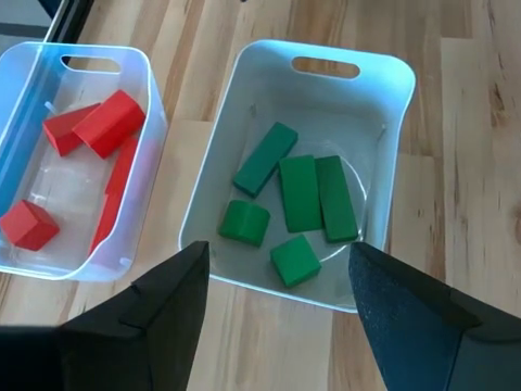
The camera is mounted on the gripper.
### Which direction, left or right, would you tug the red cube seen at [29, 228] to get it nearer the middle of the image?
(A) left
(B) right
(B) right

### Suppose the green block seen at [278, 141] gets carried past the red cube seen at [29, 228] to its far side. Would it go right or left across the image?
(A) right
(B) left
(B) left

